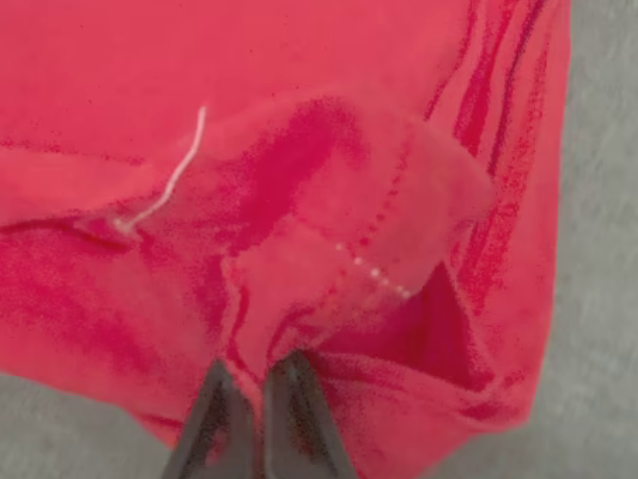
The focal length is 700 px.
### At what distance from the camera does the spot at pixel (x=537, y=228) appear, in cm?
15.9cm

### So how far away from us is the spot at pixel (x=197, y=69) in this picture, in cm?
16.7cm

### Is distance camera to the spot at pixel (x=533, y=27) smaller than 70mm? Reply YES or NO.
NO

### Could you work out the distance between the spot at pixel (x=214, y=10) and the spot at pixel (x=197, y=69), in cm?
1.7cm

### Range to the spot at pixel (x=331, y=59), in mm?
166mm

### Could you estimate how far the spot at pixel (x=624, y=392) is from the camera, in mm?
155mm

